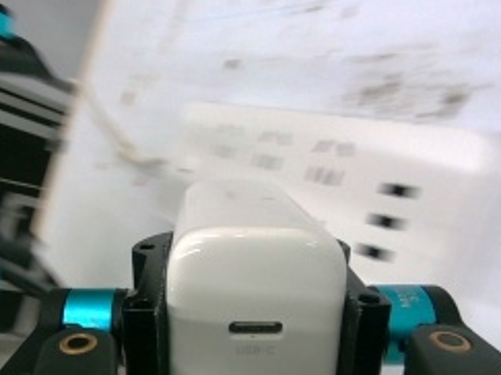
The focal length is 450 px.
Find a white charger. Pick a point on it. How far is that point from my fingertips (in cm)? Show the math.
Where the fingertips would meet: at (224, 268), depth ≈ 11.2 cm
White charger: at (258, 266), depth ≈ 7.6 cm
Forward = object depth - fingertip depth = 7.6 - 11.2 = -3.6 cm
Right of the fingertips ≈ 0.3 cm
Down from the fingertips ≈ -0.2 cm
Total distance = √(forward² + right² + down²) = √((-3.6)² + 0.3² + (-0.2)²) = 3.6 cm
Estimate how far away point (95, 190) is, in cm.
49.3
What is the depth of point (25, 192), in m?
1.887
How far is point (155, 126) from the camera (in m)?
0.415
